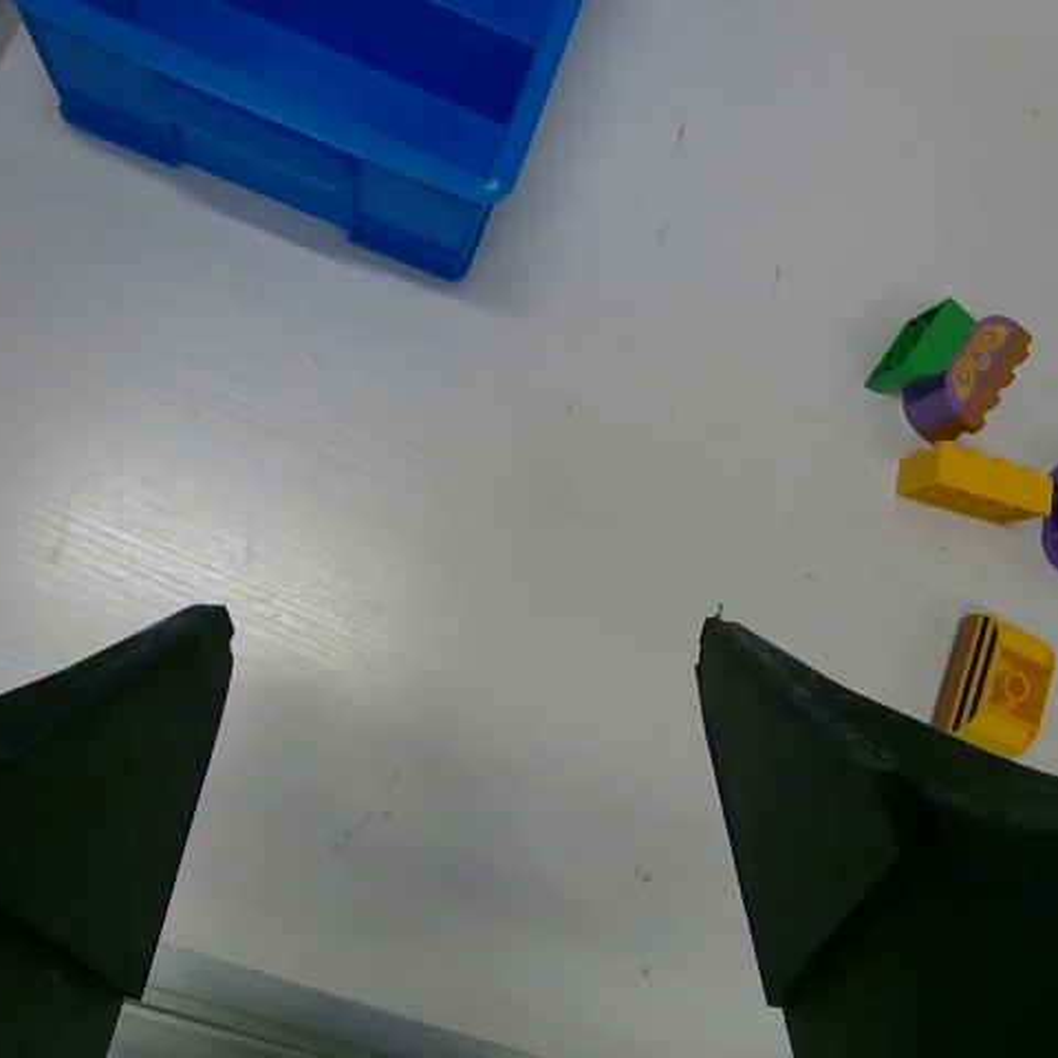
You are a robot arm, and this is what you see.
From the image, estimate how long the yellow lego at (957, 479) really is. I need it in centimeters.
Answer: 7.1 centimetres
hey which is further back, the blue bin at (265, 115) or the yellow lego at (957, 479)
Answer: the yellow lego
